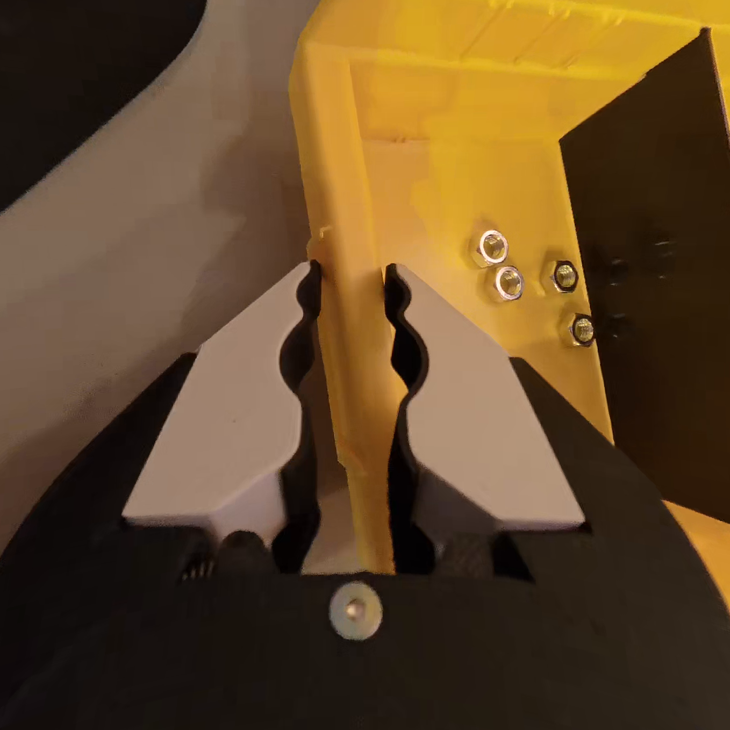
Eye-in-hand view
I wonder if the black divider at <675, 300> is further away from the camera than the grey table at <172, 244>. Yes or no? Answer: yes
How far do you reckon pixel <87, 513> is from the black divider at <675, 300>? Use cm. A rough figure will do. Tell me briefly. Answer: Pixel <87, 513> and the black divider at <675, 300> sit about 22 centimeters from each other.
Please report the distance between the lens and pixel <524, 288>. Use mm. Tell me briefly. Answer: In camera coordinates, pixel <524, 288> has a depth of 215 millimeters.
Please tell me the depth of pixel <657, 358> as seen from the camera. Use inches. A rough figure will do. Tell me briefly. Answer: The z-distance from the camera to pixel <657, 358> is 8 inches.
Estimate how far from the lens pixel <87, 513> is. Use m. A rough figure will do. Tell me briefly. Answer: The distance between the lens and pixel <87, 513> is 0.07 meters.
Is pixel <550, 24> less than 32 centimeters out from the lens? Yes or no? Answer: yes
